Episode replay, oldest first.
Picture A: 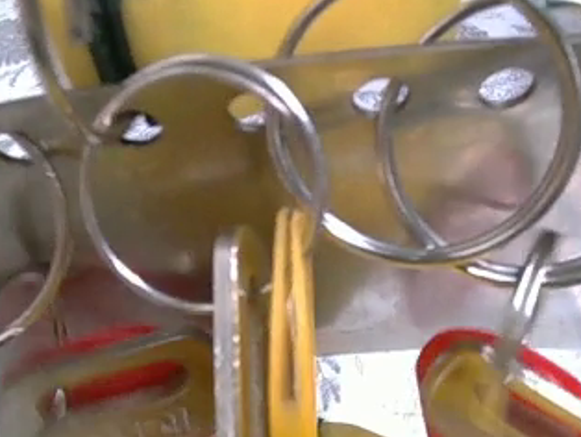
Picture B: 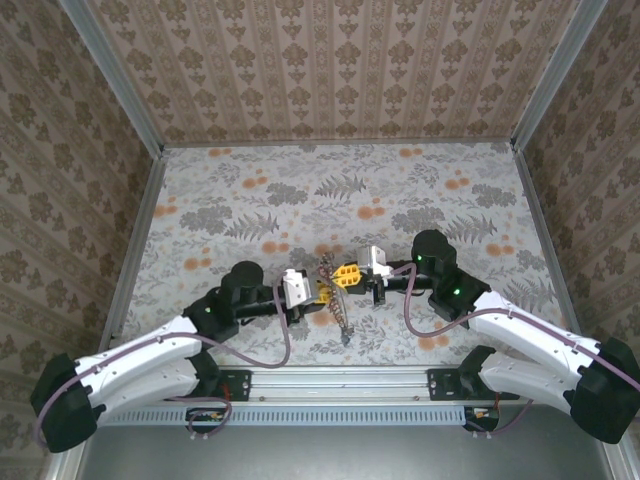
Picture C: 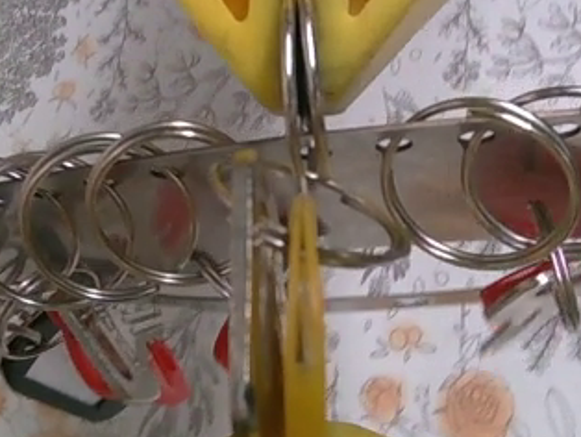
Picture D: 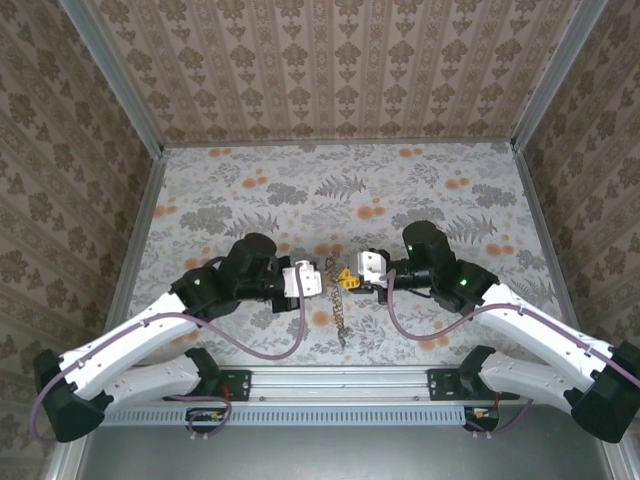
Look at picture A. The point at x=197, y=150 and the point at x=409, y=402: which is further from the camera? The point at x=409, y=402
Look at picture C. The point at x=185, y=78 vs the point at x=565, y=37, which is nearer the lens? The point at x=565, y=37
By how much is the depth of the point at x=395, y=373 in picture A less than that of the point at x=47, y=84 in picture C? 109 millimeters
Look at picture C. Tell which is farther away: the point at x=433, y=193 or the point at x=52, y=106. The point at x=52, y=106
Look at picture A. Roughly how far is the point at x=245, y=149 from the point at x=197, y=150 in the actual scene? 6 millimeters
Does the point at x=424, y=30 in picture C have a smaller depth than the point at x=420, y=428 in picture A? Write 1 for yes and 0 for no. 0
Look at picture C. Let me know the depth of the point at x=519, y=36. 343 millimeters
